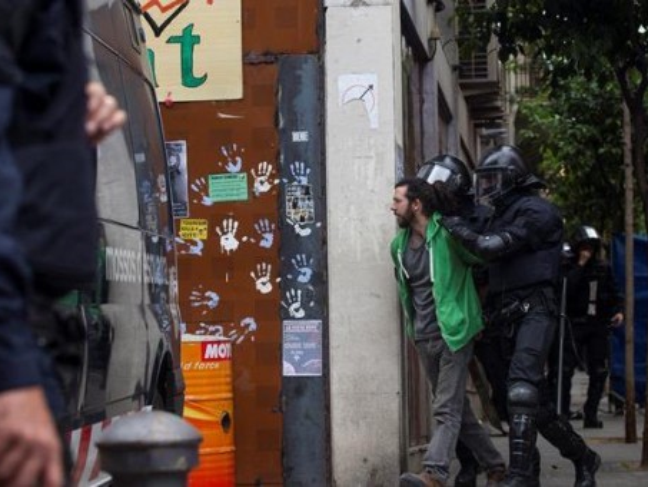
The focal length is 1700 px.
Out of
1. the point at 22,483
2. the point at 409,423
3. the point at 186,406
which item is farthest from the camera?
the point at 409,423

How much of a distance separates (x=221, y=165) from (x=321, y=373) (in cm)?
138

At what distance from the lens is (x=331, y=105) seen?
10.1 metres

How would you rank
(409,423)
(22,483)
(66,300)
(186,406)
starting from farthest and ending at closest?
(409,423) → (186,406) → (66,300) → (22,483)

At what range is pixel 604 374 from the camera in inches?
675

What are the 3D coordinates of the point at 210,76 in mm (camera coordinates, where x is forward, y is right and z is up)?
(10280, -683, 1007)

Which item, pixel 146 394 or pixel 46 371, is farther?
pixel 146 394

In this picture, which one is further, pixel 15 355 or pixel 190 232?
pixel 190 232

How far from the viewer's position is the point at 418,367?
486 inches

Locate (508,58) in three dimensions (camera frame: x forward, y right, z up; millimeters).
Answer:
(12097, 1312, 1317)

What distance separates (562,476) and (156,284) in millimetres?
4962

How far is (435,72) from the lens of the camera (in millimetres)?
14330

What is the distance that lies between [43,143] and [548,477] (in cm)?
894

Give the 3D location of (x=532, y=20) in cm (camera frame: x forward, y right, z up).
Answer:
(1170, 144, 153)

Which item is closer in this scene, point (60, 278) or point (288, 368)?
point (60, 278)

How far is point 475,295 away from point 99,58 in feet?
12.9

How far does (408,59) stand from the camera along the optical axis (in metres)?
12.6

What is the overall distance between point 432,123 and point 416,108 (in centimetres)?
52

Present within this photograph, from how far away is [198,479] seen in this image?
31.5 ft

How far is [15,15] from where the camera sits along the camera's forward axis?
2.48 meters

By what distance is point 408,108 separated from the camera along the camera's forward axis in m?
12.5

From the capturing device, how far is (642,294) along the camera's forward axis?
62.9ft

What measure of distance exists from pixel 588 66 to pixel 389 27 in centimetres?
168
